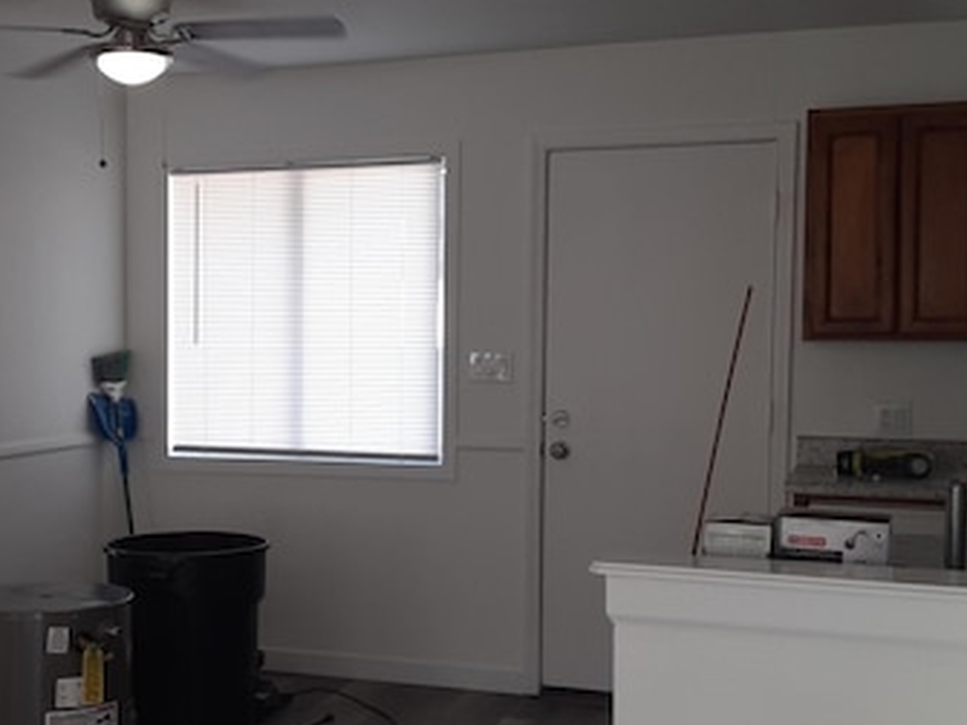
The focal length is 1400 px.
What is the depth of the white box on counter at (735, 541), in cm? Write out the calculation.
Opposite edges: (700, 536), (772, 539)
Actual size ≈ 12.9 cm
Size in the image = √((772 − 700)² + (539 − 536)²) = 72 px
Depth = focal length × actual size / size in the image = 1400 × 12.9 / 72 = 250.8 cm
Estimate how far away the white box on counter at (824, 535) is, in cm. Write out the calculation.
Opposite edges: (772, 534), (891, 541)
Actual size ≈ 20.9 cm
Size in the image = √((891 − 772)² + (541 − 534)²) = 119 px
Depth = focal length × actual size / size in the image = 1400 × 20.9 / 119 = 245.9 cm
